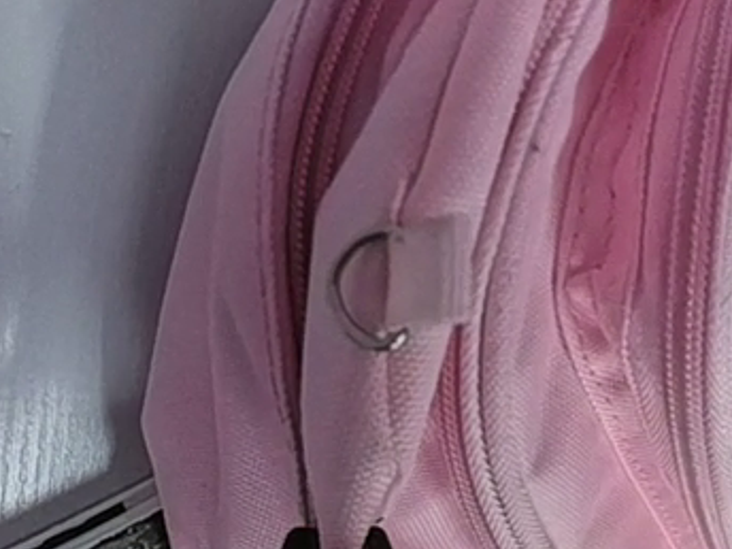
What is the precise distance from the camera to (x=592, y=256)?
0.128 metres

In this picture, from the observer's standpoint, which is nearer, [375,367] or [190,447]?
[375,367]

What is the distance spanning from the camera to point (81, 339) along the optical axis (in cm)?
13.3

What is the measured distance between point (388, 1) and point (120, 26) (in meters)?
0.054

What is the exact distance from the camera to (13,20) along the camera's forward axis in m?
0.113

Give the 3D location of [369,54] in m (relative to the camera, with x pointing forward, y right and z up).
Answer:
(0.109, 0.001, 0.034)

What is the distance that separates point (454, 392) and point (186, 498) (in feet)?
0.187

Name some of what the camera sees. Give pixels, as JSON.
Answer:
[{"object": "small metal ring", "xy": [369, 294]}, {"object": "student bag", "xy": [599, 215]}]

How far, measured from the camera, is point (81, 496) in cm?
13.8

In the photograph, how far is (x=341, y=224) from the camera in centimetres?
9.4

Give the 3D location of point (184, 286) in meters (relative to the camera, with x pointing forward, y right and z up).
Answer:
(0.133, -0.034, -0.003)

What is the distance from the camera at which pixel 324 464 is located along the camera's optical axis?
0.090 metres

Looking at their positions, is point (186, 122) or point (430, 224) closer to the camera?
point (430, 224)

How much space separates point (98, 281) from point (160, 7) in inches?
2.17

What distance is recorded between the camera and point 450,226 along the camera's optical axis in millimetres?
91

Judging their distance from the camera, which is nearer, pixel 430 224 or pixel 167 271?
pixel 430 224

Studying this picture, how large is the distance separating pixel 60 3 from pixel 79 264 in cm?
4.9

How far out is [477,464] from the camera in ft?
0.362
